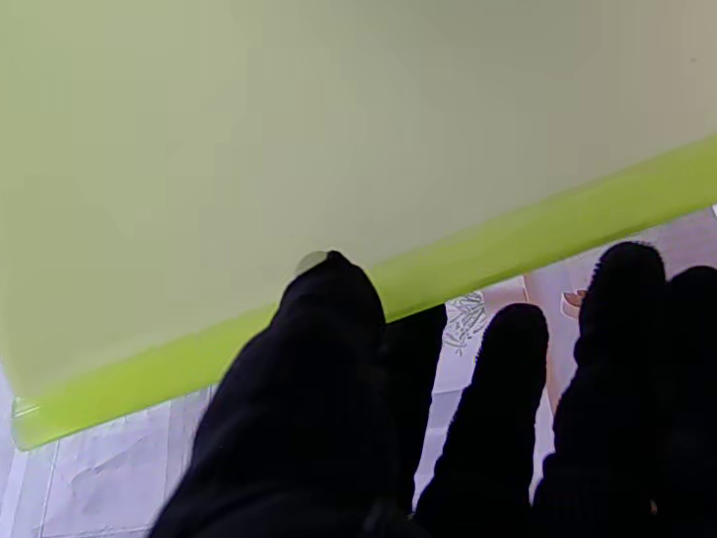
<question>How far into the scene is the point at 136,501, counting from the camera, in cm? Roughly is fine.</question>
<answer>58 cm</answer>
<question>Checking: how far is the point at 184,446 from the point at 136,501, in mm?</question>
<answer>67 mm</answer>
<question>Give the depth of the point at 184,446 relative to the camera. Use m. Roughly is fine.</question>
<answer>0.59 m</answer>
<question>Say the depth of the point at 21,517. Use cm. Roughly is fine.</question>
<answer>60 cm</answer>
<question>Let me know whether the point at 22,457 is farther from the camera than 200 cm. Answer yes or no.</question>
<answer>no</answer>
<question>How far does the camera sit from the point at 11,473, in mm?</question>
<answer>627 mm</answer>
